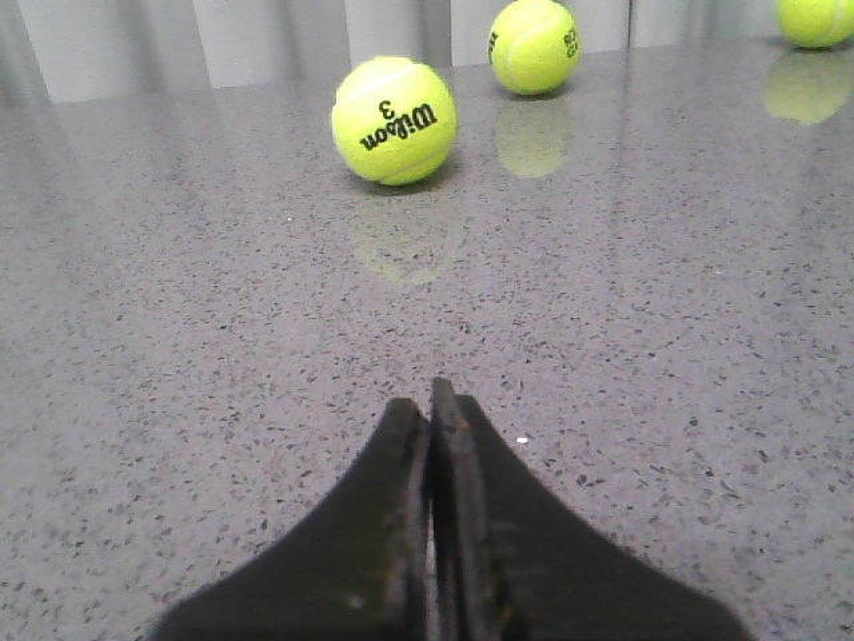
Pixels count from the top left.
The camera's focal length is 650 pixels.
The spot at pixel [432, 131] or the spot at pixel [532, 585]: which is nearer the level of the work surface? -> the spot at pixel [432, 131]
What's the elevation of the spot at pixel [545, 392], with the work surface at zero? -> 0.0 centimetres
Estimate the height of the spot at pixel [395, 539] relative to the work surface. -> 7.8 centimetres
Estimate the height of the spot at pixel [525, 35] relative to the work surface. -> 4.7 centimetres
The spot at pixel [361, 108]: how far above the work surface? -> 4.8 centimetres
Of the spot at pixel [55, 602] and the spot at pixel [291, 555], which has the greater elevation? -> the spot at pixel [291, 555]
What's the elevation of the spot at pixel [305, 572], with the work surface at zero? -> 8.2 centimetres
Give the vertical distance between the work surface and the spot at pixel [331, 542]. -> 7.9 centimetres
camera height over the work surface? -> 13.8 centimetres
